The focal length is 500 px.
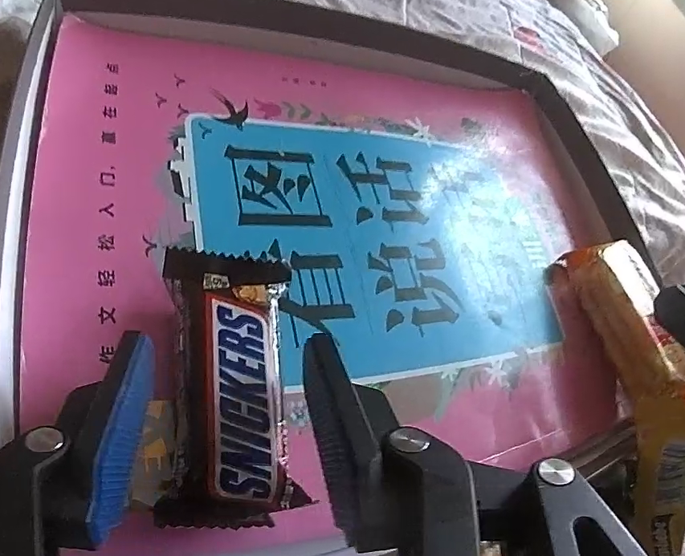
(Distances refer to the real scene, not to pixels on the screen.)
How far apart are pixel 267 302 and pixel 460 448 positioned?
90 millimetres

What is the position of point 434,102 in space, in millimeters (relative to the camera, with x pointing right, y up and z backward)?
(55, 96, -264)

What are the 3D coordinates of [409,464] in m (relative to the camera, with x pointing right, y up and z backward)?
(0.012, -0.031, -0.078)

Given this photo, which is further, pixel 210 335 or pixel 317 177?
pixel 317 177

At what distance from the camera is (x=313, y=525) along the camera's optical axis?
0.134 m

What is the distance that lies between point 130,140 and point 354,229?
0.093m

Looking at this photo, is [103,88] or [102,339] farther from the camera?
[103,88]

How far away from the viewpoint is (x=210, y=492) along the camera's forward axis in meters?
0.111

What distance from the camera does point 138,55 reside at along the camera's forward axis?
0.184 metres

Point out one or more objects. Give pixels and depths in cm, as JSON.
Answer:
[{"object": "shallow box", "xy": [10, 183], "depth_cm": 11.8}, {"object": "chocolate bar", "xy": [239, 391], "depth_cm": 12.6}, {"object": "pink book", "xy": [99, 167], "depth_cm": 15.5}]

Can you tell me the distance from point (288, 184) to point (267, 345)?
7.8 centimetres

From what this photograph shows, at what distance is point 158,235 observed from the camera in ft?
0.511

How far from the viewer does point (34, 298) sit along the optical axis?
0.125 meters

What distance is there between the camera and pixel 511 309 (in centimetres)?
21.4

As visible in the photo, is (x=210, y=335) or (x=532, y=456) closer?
(x=210, y=335)

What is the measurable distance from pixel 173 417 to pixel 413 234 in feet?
0.400

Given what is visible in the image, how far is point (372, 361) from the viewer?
0.171 m

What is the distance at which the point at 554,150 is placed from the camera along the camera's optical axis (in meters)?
0.291
